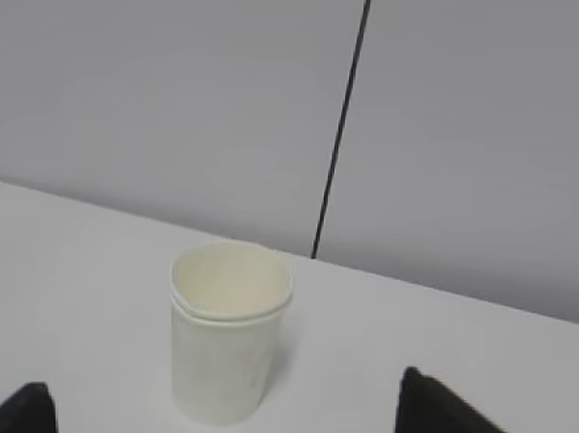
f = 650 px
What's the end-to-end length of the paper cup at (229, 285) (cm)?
10.6 centimetres

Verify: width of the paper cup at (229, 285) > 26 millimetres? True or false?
true

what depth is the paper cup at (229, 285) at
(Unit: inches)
15.3 inches

